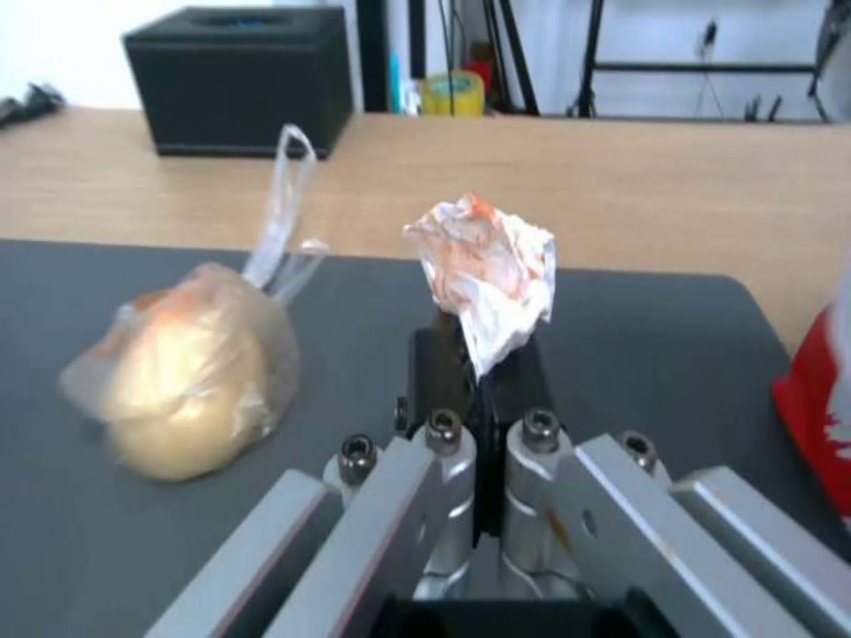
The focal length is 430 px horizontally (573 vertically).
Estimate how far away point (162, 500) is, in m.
0.199
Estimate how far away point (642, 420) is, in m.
0.231
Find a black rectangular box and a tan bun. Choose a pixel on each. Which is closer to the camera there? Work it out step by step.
Black rectangular box: at (240, 80), depth ≈ 42.6 cm
Tan bun: at (187, 380), depth ≈ 19.5 cm
Comparison: 19.5 < 42.6
Answer: tan bun
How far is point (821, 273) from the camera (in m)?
0.318
